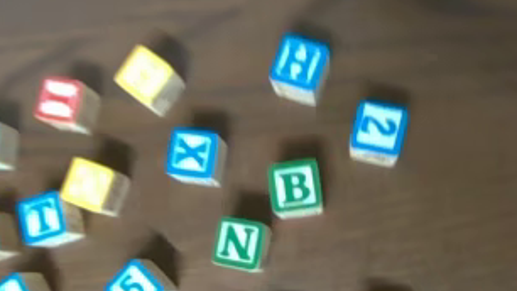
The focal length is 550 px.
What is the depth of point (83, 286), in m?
0.39
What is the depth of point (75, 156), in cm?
39.8
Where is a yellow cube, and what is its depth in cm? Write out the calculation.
Position in the image: (149, 78)
Edge pixels: (126, 62), (176, 98)
Apparent size = √((176 − 126)² + (98 − 62)²) = 62 px
Physical size ≈ 4.1 cm
Distance = focal length × physical size / apparent size = 550 × 4.1 / 62 = 36.4 cm
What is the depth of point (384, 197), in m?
0.35
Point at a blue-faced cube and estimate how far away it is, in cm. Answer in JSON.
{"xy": [141, 288], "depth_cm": 34.7}
